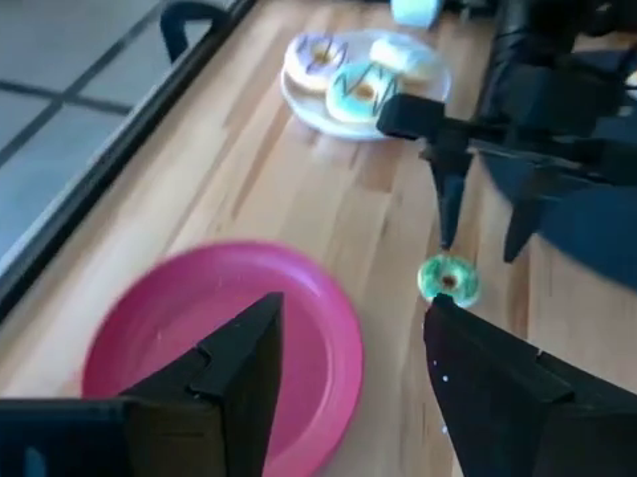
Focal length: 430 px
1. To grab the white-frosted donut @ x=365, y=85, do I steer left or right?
right
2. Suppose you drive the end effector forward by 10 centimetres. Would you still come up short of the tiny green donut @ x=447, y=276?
yes
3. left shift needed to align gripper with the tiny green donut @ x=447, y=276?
no
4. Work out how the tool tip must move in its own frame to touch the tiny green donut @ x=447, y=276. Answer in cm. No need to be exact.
9 right, 9 down, 22 forward
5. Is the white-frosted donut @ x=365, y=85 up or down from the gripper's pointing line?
up
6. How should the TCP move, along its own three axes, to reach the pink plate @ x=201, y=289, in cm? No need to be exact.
11 left, 10 down, 23 forward
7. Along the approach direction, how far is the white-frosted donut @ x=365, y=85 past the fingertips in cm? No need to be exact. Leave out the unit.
40
